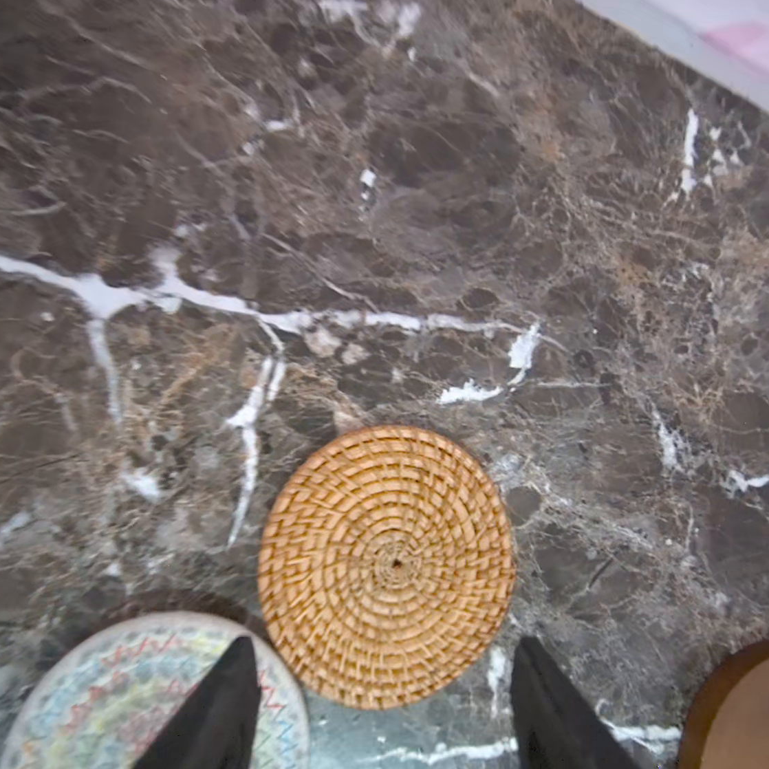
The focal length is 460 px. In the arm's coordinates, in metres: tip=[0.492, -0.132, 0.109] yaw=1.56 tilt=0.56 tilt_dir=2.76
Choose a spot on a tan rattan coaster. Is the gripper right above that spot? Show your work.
Tan rattan coaster: pixel (387, 542)
Going straight down, the gripper lands at: (332, 548)
Gap right in the image ≈ 0.022 m
Gap up in the image ≈ 0.000 m
Image right, in the arm's axes = (cos(yaw), sin(yaw)) = (cos(1.56), sin(1.56)) = (0.011, 1.000)
Image up, in the arm's axes = (-sin(yaw), cos(yaw)) = (-1.000, 0.011)
Move = gap right × image right + gap up × image up = 0.022 × (0.011, 1.000) + 0.000 × (-1.000, 0.011) = (0.000, 0.022) m
Target = tip + move = (0.492, -0.132) + (0.000, 0.022) = (0.492, -0.110) m
Length of the move = √(0.000² + 0.022²) = 0.022 m
Lined up (within 0.02 m)? 0.022 ≥ 0.02, so no
